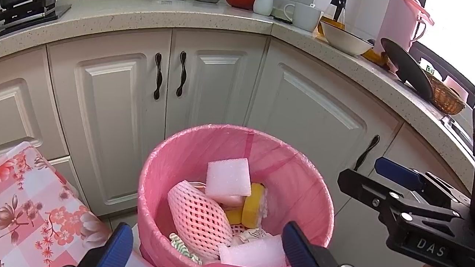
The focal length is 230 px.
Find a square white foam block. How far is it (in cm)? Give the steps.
Position in the image: (228, 177)
Edge pixels: (206, 179), (249, 176)
Apparent span = √((249 − 206)² + (179 − 176)²) = 43 px
Actual span ≈ 6.2 cm
Depth = focal length × actual span ÷ apparent span = 230 × 6.2 ÷ 43 = 33.2 cm
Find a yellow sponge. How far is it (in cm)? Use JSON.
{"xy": [255, 203], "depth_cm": 34.1}
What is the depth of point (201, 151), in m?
0.346
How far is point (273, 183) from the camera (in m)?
0.364
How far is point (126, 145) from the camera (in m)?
0.644
